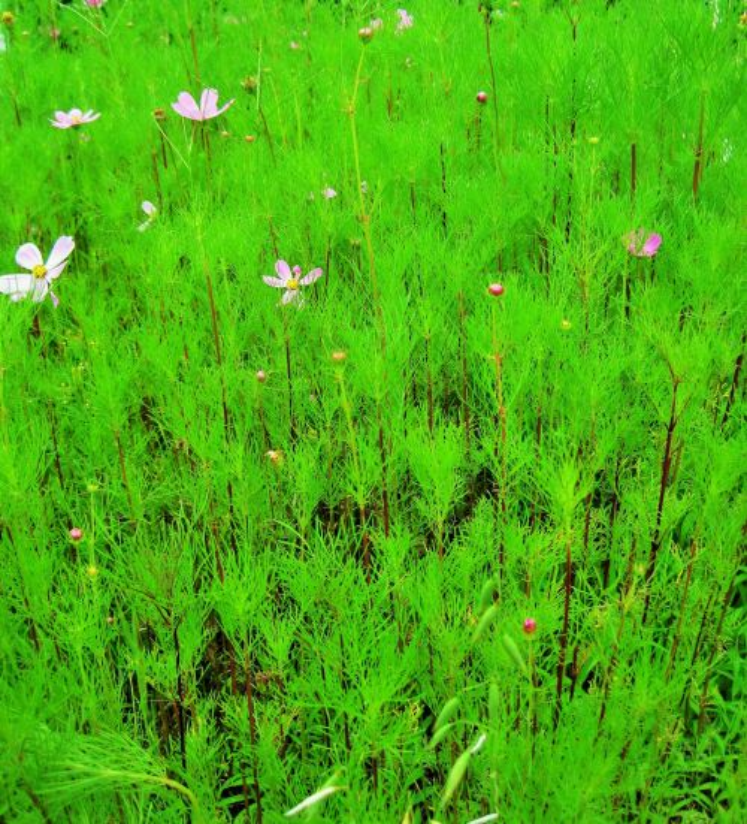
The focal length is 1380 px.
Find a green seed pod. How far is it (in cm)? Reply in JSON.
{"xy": [456, 776], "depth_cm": 88.3}
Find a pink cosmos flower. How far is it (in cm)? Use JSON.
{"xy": [202, 108], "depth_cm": 167.1}
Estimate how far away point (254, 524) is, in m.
1.187
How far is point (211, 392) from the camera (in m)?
1.256
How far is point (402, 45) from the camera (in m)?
1.998
